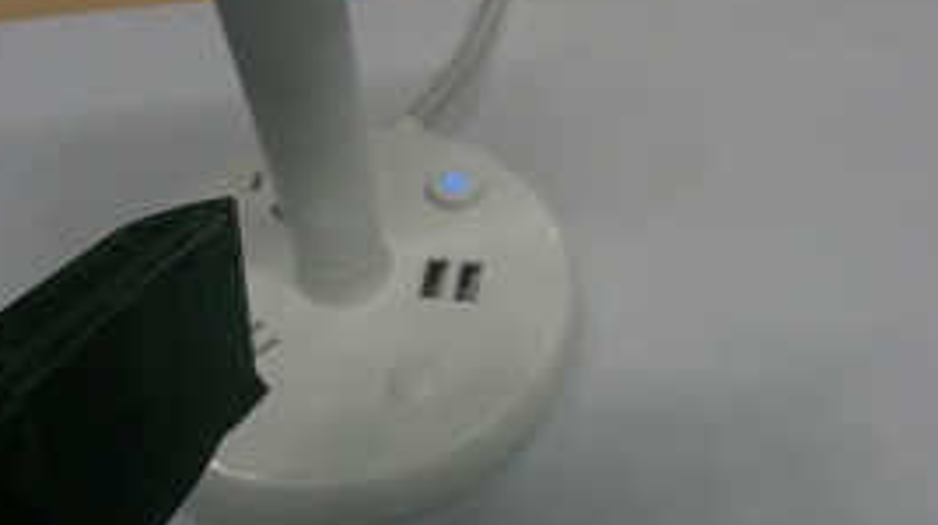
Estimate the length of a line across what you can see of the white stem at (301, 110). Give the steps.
True size ≈ 2.1 cm
Opposite edges: (252, 119), (359, 101)
Size in pixels = √((359 - 252)² + (119 - 101)²) = 109 px
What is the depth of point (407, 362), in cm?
17.7
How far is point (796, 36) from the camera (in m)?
0.330
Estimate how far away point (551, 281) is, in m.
0.196
